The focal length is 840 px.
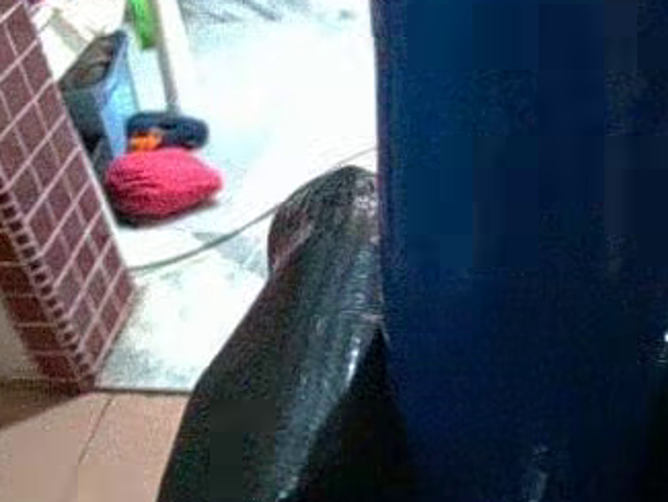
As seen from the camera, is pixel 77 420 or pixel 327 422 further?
pixel 77 420

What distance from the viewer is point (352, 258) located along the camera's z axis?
69 mm

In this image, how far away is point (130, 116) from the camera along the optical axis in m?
1.50

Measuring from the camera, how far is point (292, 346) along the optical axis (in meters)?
0.06

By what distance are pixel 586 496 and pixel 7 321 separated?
3.605 ft

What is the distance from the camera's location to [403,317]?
59mm

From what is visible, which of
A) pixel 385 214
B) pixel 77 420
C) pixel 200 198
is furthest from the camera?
pixel 200 198

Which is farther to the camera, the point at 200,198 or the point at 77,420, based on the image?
the point at 200,198

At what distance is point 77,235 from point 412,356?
1.07m

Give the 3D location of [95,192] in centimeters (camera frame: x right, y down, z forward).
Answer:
(-30.8, -7.9, 111.9)

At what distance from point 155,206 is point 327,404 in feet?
4.31

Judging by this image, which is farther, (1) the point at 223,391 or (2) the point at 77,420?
(2) the point at 77,420

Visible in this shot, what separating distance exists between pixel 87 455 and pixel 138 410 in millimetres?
77

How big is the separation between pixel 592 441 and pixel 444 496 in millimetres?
12

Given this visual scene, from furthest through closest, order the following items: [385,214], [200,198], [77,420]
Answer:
[200,198], [77,420], [385,214]

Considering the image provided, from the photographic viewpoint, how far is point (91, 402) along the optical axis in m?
1.11

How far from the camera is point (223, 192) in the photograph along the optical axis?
1.39 metres

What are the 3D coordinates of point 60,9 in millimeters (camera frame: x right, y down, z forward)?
(-353, -314, 1091)

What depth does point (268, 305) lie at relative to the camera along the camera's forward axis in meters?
0.07

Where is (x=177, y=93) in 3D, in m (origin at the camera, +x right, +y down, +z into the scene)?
(-0.276, -0.281, 1.496)

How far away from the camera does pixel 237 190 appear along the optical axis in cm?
139.2

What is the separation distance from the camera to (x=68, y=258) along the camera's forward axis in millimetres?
1062
